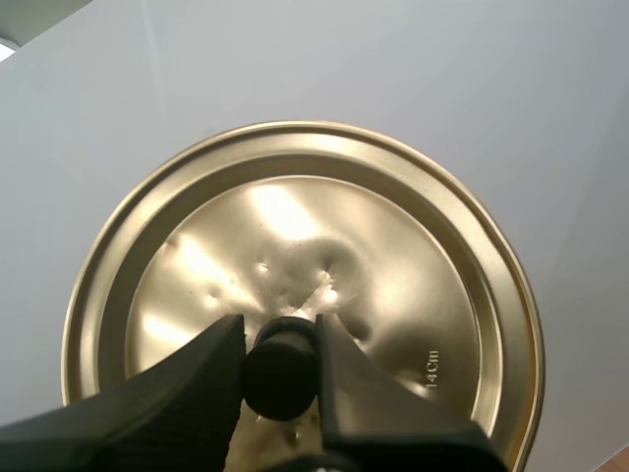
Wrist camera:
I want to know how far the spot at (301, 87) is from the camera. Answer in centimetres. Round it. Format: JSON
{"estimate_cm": 40}
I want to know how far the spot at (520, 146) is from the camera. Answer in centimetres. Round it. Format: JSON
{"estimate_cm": 41}
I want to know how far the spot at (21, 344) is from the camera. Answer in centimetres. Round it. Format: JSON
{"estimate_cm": 44}
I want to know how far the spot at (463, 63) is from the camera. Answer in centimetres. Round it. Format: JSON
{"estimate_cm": 39}
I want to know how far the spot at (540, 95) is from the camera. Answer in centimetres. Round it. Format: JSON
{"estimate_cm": 41}
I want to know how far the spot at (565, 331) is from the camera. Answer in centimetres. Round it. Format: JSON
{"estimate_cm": 48}
